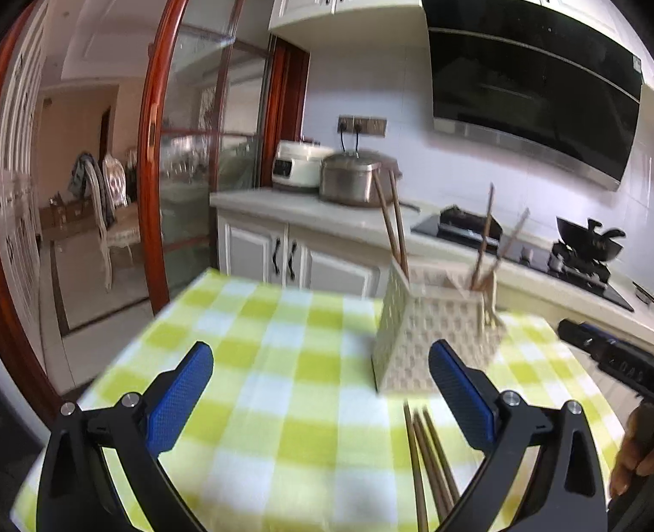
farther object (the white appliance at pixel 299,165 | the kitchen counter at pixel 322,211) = white appliance
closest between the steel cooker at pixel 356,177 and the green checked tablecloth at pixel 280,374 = green checked tablecloth
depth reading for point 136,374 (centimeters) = 24
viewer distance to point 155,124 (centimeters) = 73
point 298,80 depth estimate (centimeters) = 120
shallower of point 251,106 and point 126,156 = point 251,106
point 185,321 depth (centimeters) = 37
